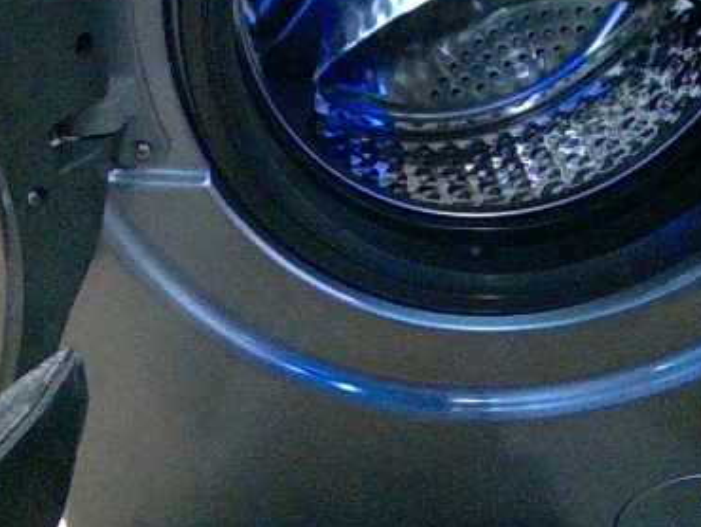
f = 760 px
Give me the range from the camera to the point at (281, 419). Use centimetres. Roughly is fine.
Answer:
about 55 cm
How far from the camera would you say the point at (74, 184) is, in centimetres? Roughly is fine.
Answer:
about 37 cm
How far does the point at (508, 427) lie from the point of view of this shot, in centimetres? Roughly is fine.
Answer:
about 55 cm
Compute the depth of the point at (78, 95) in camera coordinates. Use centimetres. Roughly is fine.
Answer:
about 35 cm
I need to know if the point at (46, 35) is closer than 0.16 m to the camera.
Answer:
nope
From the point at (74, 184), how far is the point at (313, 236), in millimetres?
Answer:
about 157 mm
